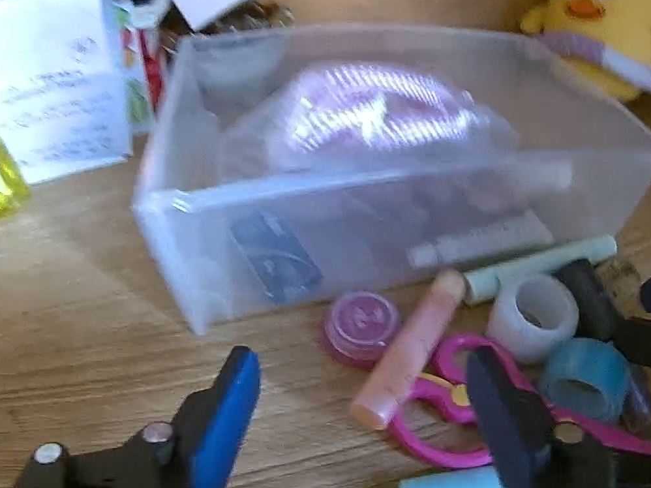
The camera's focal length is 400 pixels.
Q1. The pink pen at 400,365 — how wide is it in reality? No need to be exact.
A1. 15 mm.

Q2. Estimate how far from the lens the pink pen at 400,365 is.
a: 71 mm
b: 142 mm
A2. b

